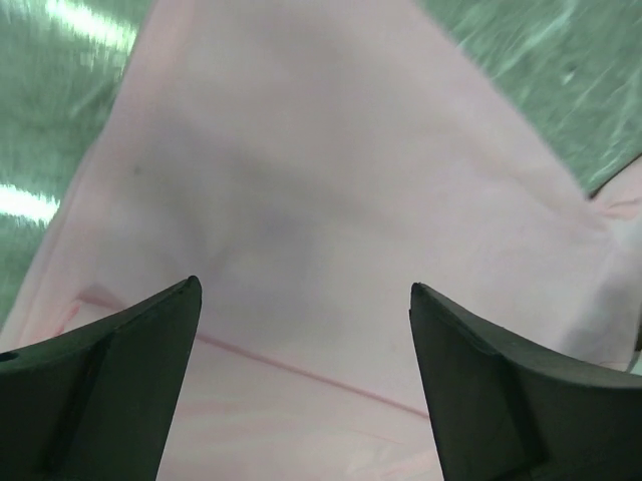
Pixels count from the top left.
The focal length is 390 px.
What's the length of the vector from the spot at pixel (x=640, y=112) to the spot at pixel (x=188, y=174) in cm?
39.6cm
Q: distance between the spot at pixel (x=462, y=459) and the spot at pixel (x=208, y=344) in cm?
17.4cm
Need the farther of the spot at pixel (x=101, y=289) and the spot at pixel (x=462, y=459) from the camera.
the spot at pixel (x=101, y=289)
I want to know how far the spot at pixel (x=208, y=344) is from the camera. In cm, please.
23.6cm
